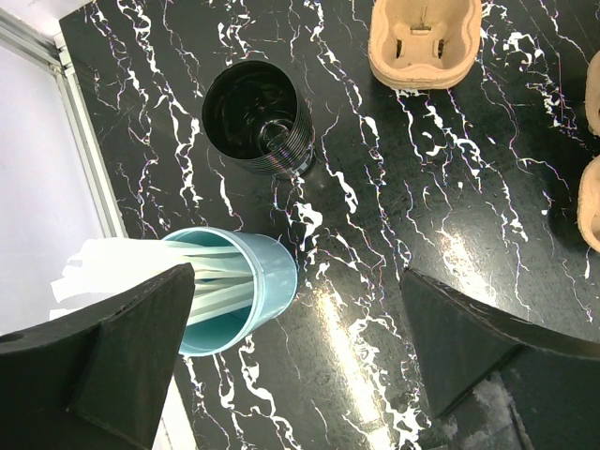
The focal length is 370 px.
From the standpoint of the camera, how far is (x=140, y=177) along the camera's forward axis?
1.596 feet

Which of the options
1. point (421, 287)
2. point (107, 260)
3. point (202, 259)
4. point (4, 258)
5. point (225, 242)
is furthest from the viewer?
point (4, 258)

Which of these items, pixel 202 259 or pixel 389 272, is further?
pixel 389 272

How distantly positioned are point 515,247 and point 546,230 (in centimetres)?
3.7

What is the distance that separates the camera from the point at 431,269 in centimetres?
40.8

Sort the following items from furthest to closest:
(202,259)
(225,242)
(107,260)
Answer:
1. (225,242)
2. (202,259)
3. (107,260)

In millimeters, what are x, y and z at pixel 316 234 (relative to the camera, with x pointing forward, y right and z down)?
(436, 18, 8)

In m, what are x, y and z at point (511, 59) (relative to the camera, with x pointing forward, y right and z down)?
(0.405, 0.235, -0.189)

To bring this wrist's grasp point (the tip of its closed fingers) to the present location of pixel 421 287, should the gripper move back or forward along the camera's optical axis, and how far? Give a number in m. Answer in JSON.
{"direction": "back", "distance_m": 0.022}

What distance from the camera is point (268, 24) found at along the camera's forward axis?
0.465 meters

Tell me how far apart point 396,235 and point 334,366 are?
0.547 feet

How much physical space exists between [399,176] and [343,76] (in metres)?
0.141

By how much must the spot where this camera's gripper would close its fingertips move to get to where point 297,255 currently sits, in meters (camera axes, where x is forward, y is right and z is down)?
(0.290, -0.002, 0.013)

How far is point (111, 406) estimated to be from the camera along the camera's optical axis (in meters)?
0.087

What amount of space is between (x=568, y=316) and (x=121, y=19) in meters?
0.671

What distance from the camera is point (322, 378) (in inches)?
16.71

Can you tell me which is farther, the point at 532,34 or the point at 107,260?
the point at 532,34

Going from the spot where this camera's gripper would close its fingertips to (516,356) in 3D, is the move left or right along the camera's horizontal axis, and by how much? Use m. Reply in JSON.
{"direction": "right", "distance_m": 0.045}

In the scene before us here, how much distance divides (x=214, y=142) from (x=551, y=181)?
1.162 ft

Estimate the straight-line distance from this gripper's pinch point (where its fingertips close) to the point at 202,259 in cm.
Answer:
20.1

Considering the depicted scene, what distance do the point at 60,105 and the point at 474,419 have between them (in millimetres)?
647

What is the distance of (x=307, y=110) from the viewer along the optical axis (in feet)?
1.102

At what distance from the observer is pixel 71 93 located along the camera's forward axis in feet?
1.759

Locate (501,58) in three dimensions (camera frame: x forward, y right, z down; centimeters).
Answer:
(40.7, 22.5, -19.1)

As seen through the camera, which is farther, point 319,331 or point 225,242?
point 319,331

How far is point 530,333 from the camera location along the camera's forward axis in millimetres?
82

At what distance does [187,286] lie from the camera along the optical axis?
14.4cm
